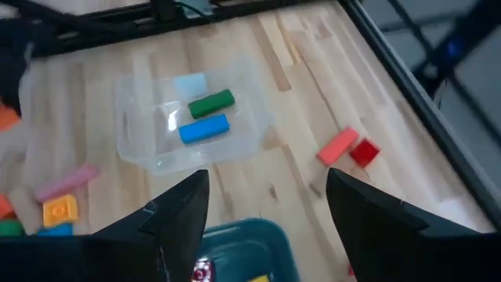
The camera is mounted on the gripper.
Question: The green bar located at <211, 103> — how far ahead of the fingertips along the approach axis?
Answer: About 31.3cm.

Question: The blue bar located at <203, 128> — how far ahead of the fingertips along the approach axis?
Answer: About 28.1cm.

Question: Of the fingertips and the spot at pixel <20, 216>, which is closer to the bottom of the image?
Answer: The spot at pixel <20, 216>.

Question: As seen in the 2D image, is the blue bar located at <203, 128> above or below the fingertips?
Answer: Above.

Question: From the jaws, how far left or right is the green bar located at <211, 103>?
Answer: Left by 7.2cm.

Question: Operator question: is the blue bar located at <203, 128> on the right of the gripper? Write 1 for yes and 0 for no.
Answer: 0

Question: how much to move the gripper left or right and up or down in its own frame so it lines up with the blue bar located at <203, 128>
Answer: Left by 8.1cm, down by 6.7cm.

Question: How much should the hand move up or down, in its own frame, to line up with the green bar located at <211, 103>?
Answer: Down by 3.5cm.

